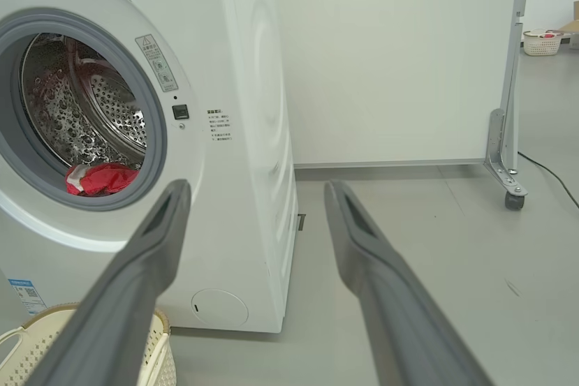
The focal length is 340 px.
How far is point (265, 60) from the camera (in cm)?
56.5
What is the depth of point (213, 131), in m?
0.45
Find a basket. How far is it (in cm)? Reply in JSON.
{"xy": [540, 46], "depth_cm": 204.3}
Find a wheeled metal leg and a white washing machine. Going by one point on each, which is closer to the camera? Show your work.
Wheeled metal leg: at (515, 191), depth ≈ 82.6 cm
White washing machine: at (75, 20), depth ≈ 42.6 cm
Comparison: 42.6 < 82.6
Closer: white washing machine
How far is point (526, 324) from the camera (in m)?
0.57
